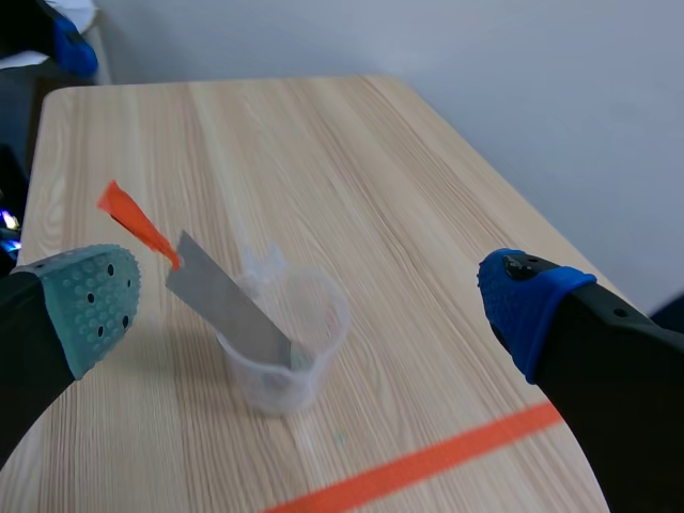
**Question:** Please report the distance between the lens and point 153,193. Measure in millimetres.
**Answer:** 487

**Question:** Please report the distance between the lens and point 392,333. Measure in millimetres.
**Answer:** 396

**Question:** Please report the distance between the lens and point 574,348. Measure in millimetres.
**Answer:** 81

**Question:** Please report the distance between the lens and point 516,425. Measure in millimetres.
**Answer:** 348

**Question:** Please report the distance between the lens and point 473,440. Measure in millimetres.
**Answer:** 335

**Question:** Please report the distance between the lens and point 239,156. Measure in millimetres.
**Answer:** 561

